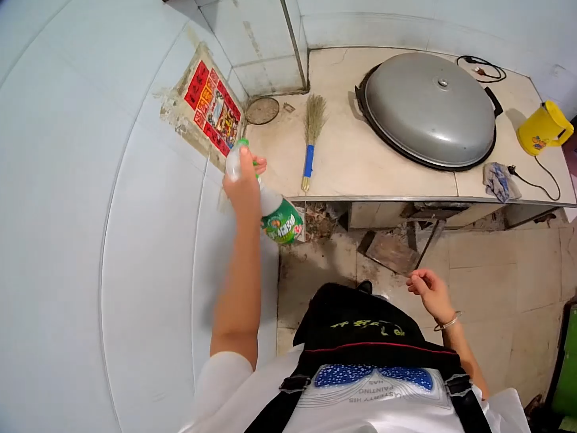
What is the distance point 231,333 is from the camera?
0.338m

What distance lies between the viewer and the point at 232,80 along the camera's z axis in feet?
2.678

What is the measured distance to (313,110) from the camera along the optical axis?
87.1 cm

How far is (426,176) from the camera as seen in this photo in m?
0.714

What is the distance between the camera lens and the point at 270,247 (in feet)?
4.952

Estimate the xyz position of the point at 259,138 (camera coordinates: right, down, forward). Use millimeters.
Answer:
(-115, -306, 923)

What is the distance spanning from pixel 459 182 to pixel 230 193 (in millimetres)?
755

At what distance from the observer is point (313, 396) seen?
212 millimetres

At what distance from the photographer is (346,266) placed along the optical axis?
1.365m

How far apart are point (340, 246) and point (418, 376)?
4.046ft

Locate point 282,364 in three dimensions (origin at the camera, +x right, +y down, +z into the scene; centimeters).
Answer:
(-1.1, 20.2, 29.2)

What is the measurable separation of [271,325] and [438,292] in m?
1.217

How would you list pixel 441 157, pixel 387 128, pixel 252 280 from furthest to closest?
1. pixel 387 128
2. pixel 441 157
3. pixel 252 280

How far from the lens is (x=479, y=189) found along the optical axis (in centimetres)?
67.4

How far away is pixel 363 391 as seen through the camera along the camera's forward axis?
0.206m

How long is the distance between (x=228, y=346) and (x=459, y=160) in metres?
0.835

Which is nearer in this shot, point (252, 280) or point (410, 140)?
point (252, 280)

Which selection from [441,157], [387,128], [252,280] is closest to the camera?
[252,280]

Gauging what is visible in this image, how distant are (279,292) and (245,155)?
3.915ft

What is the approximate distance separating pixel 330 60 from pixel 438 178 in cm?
74.3

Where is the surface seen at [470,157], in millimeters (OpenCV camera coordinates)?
(620, -209, 649)

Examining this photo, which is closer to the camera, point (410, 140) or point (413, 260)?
point (410, 140)

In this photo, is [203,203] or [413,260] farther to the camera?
[413,260]
